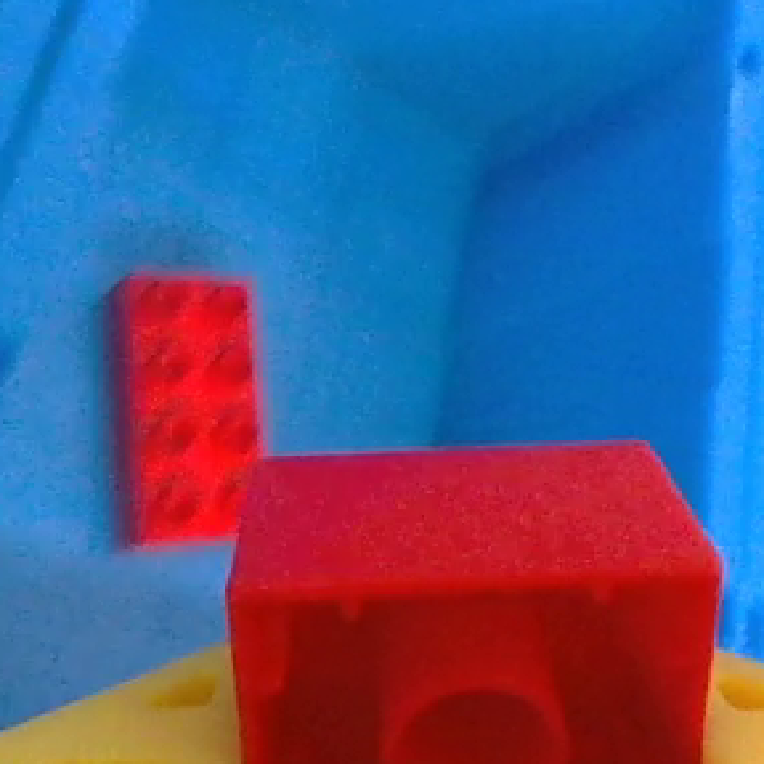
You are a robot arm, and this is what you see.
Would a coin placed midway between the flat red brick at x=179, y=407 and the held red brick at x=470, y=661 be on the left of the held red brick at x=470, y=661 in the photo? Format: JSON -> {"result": "yes"}
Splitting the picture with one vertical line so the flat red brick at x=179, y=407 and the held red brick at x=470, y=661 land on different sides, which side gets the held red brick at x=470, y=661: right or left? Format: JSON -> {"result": "right"}
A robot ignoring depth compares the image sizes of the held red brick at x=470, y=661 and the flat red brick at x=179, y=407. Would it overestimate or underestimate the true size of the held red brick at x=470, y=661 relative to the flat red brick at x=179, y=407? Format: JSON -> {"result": "overestimate"}
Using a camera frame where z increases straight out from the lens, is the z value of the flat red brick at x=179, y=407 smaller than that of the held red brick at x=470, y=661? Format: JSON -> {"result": "no"}
